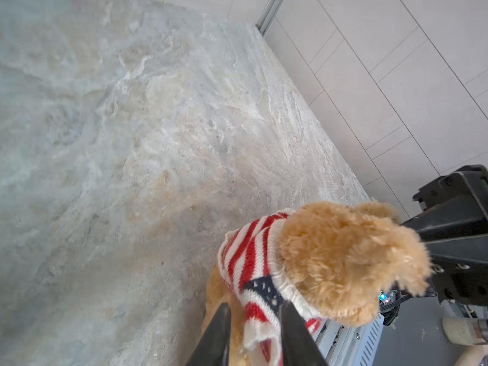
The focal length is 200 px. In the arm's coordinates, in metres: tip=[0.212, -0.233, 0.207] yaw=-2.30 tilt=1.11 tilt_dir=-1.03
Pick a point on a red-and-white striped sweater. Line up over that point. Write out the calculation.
Red-and-white striped sweater: pixel (251, 252)
Going straight down, the gripper lands at: (163, 325)
Error right in the picture ≈ 0.029 m
Error up in the picture ≈ 0.044 m
Picture right, in the arm's axes = (cos(yaw), sin(yaw)) = (cos(-2.30), sin(-2.30)) = (-0.666, -0.746)
Picture up, in the arm's axes = (-sin(yaw), cos(yaw)) = (0.746, -0.666)
Move = error right × picture right + error up × picture up = 0.029 × (-0.666, -0.746) + 0.044 × (0.746, -0.666) = (0.014, -0.051) m
Target = tip + move = (0.212, -0.233) + (0.014, -0.051) = (0.226, -0.284) m
Length of the move = √(0.014² + (-0.051)²) = 0.053 m
Lined up to begin with (within 0.02 m)? 0.053 ≥ 0.02, so no
